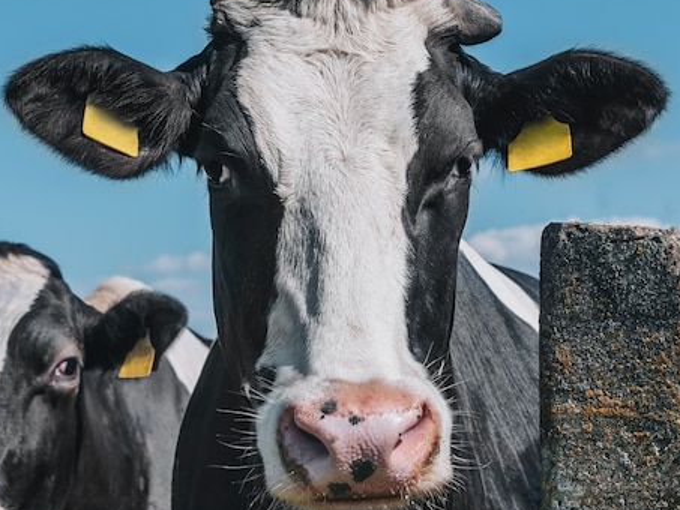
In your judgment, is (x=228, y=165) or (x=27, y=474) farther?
(x=27, y=474)

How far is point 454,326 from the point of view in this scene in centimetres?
470

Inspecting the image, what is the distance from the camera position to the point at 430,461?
3.39 m

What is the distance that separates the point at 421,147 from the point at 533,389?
4.89 feet

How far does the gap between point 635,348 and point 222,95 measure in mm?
1808

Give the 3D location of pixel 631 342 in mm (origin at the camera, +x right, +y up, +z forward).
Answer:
(625, -188, 2938)

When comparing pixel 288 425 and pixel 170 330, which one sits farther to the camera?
pixel 170 330

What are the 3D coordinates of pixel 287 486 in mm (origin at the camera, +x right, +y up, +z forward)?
(-132, -583, 3430)

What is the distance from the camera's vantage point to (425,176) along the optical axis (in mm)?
4019

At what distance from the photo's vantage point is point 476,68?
14.9ft

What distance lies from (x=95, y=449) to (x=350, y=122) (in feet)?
13.8

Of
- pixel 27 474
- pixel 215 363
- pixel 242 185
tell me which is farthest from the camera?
pixel 27 474

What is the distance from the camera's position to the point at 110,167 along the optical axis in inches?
182

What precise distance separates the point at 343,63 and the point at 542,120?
2.64 ft

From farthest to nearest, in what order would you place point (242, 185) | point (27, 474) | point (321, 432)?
1. point (27, 474)
2. point (242, 185)
3. point (321, 432)

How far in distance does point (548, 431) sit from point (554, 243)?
41cm

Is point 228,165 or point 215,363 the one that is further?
point 215,363

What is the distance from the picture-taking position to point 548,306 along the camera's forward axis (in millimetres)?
3022

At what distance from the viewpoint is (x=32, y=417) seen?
22.6 ft

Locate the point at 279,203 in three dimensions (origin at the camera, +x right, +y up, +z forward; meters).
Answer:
(-0.17, 0.15, 3.91)

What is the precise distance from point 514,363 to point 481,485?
2.81ft

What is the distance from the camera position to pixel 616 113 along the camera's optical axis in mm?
4632

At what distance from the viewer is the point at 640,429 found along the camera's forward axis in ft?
9.60
